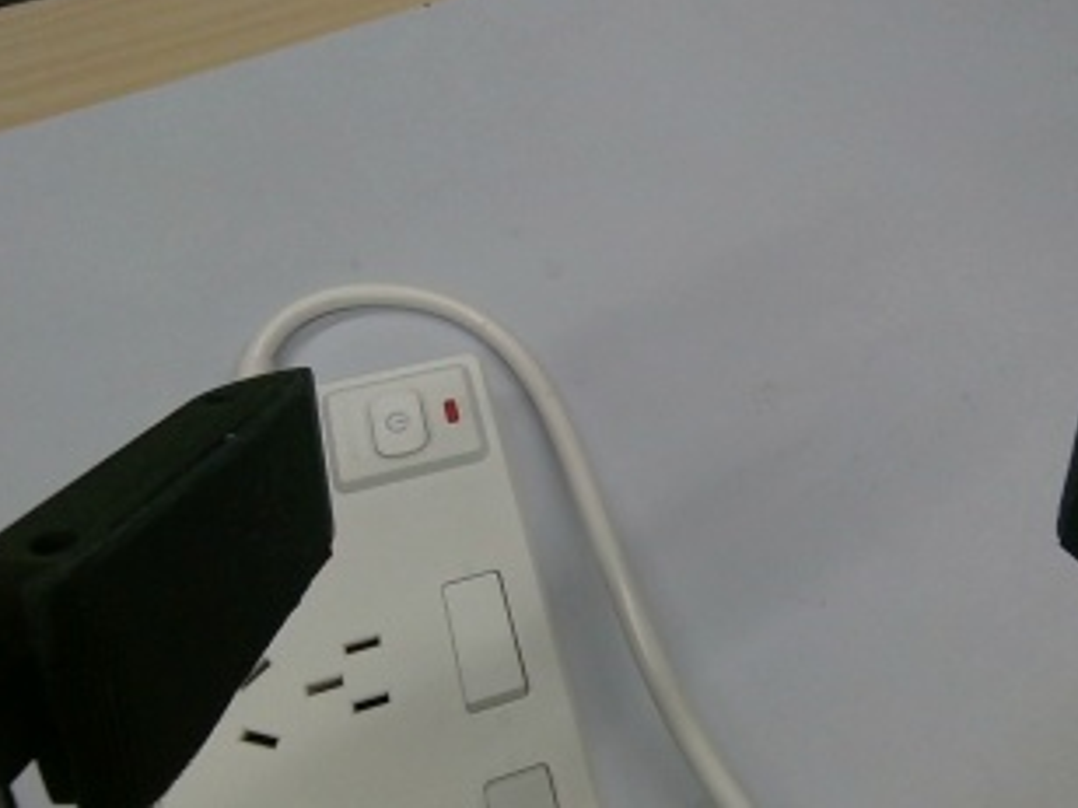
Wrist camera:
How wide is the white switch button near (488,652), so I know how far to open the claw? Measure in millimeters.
Maybe 13mm.

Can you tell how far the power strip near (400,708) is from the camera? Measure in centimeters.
It's 16.6cm away.

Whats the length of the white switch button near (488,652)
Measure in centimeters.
Around 2.9cm long.

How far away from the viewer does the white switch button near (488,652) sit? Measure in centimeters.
About 17.2cm.

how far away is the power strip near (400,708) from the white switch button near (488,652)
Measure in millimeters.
Around 22mm, point to point.

